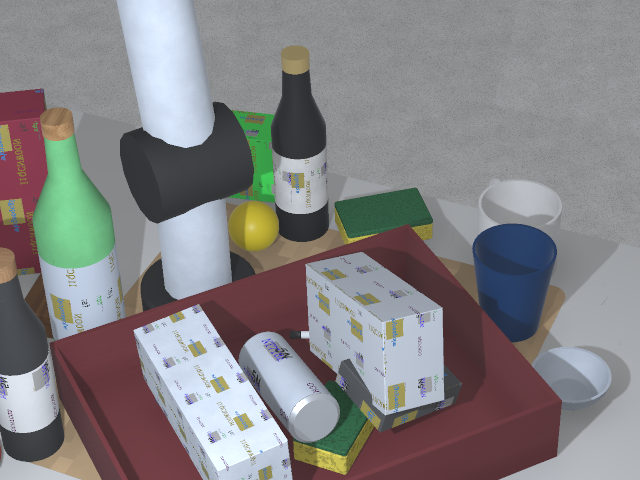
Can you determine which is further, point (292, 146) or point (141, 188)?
point (292, 146)

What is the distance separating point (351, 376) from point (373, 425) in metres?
0.062

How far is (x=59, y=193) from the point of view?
1512 mm

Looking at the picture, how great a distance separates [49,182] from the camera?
4.972ft

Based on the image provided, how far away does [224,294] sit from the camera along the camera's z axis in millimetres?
1638

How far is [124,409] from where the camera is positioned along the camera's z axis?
160.3 cm

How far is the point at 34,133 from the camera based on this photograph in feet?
5.452

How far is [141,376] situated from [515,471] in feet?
1.291

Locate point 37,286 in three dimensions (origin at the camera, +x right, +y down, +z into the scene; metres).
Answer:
(-0.301, 0.049, 1.709)

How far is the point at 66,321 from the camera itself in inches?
62.71

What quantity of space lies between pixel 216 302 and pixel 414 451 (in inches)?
10.17

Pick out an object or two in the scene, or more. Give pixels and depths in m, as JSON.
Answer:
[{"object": "bowl", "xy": [574, 375], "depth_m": 1.618}, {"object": "bottle", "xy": [74, 237], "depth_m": 1.524}]

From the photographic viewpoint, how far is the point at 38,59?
3.619 meters

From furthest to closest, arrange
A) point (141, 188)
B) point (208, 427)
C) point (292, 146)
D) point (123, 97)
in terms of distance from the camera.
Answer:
point (123, 97)
point (292, 146)
point (141, 188)
point (208, 427)

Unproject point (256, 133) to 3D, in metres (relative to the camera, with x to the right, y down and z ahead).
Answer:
(-0.072, -0.121, 1.822)

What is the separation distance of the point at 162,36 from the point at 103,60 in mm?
2141

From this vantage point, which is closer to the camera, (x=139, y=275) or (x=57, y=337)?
(x=57, y=337)

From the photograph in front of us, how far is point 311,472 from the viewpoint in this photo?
1.530 metres
